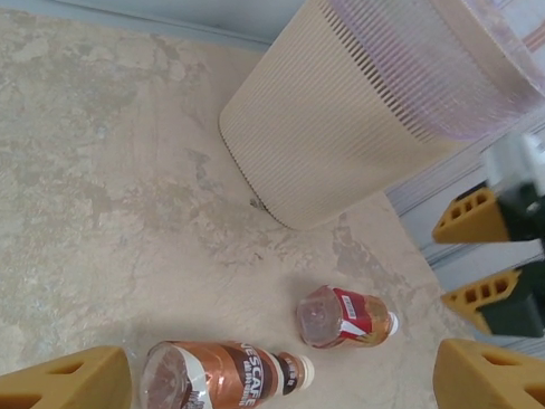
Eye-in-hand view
need distance the pale pink bin at (369, 126) to point (137, 294)
Give it in millimeters. -> 261 mm
For this image, determine the depth of point (231, 373). Give it in millimeters. -> 315 mm
closest to cam between the brown label at (218, 381) and the pale pink bin at (369, 126)? -> the brown label
What's the camera's distance to the red label at (346, 316), in millimeters? -> 433 mm
Which one is more distant from the lens: point (200, 93) or point (313, 5)? -> point (200, 93)
